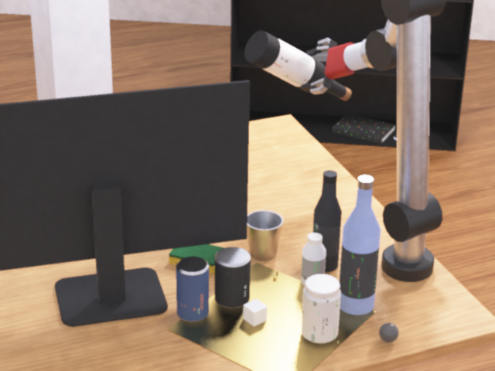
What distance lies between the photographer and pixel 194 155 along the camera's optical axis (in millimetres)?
2240

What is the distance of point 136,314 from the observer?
229.1cm

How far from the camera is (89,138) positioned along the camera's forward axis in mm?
2160

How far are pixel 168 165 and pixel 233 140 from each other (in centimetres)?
13.9

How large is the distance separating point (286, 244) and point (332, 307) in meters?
0.39

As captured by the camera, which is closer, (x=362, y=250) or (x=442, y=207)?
(x=362, y=250)

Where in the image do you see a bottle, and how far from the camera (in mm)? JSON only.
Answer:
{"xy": [313, 257], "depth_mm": 2362}

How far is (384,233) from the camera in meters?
2.60

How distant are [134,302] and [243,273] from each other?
23.6 cm

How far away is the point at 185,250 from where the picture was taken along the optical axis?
2.47 m

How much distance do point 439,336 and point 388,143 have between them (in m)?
2.12

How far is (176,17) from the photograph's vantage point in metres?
5.39

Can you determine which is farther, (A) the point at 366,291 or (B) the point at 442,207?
(B) the point at 442,207

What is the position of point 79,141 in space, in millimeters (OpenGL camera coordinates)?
(-324, 86, -2157)

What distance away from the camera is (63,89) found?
3.72m

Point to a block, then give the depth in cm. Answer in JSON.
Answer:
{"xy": [255, 312], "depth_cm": 226.0}

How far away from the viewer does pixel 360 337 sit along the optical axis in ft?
7.39

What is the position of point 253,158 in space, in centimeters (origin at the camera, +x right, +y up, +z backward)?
(1.5, 6.9, -291.1)

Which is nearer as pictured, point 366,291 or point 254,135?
point 366,291
